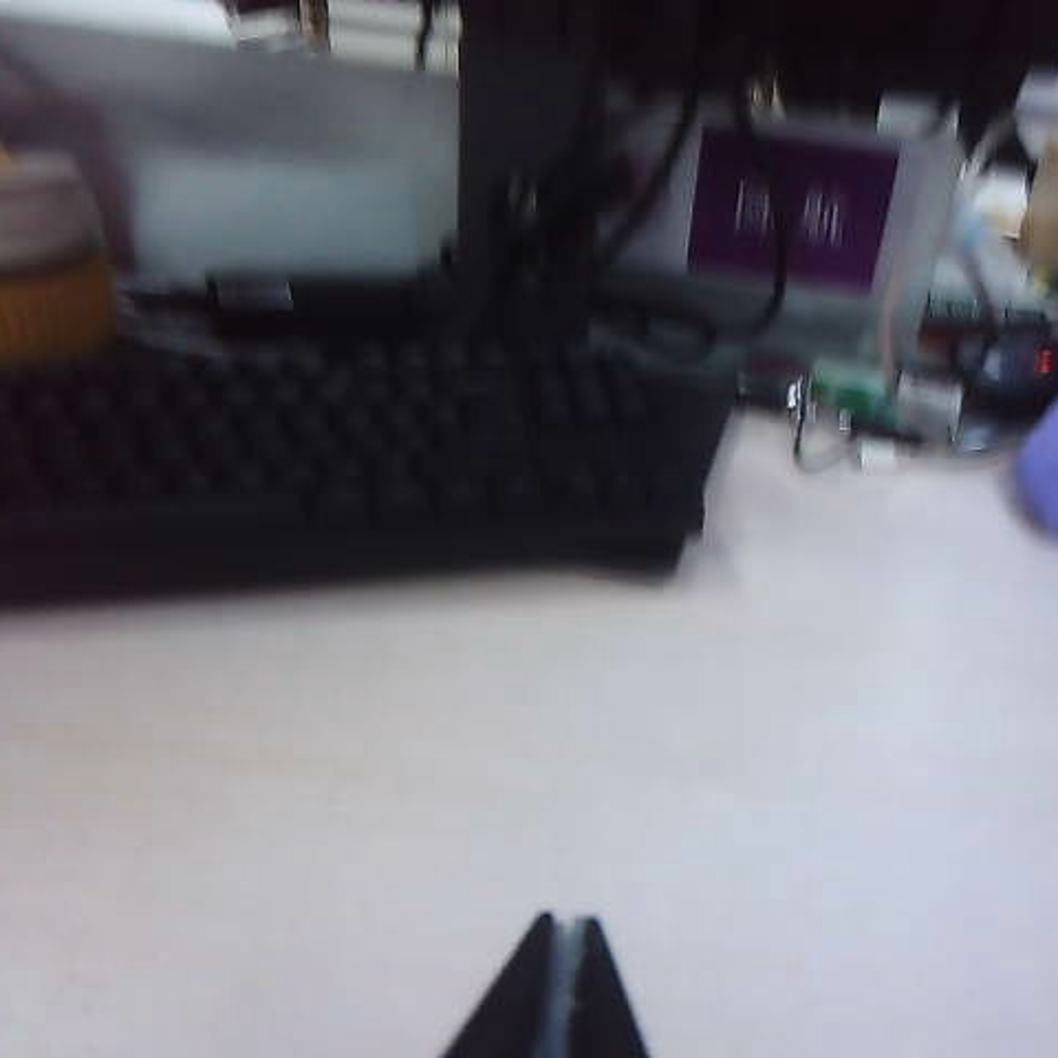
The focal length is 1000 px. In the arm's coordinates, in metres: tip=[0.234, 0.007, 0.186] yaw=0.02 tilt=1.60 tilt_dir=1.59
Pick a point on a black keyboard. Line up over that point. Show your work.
Black keyboard: at (318, 474)
Spot straight below the gripper: below the image
Gap right in the image ≈ -0.127 m
Gap up in the image ≈ 0.312 m
Image right, in the arm's axes = (cos(yaw), sin(yaw)) = (cos(0.02), sin(0.02)) = (1.000, 0.020)
Image up, in the arm's axes = (-sin(yaw), cos(yaw)) = (-0.020, 1.000)
Move = gap right × image right + gap up × image up = -0.127 × (1.000, 0.020) + 0.312 × (-0.020, 1.000) = (-0.133, 0.309) m
Target = tip + move = (0.234, 0.007) + (-0.133, 0.309) = (0.101, 0.316) m
Distance to move = √((-0.133)² + 0.309²) = 0.336 m
Lined up already (within 0.02 m)? 0.336 ≥ 0.02, so no
